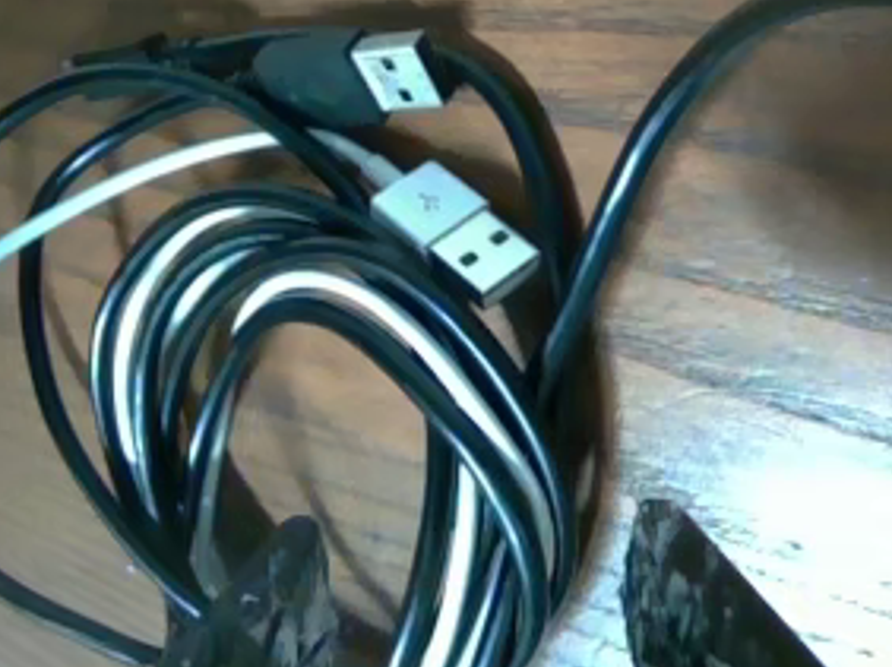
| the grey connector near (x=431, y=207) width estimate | 1.2 cm |
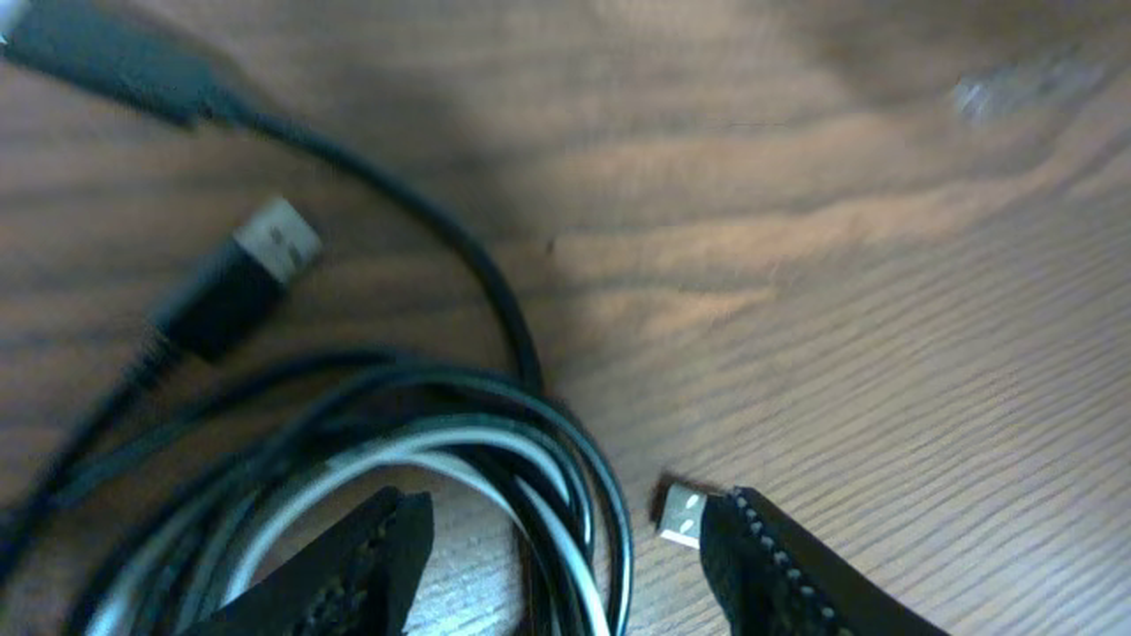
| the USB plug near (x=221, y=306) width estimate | 1.6 cm |
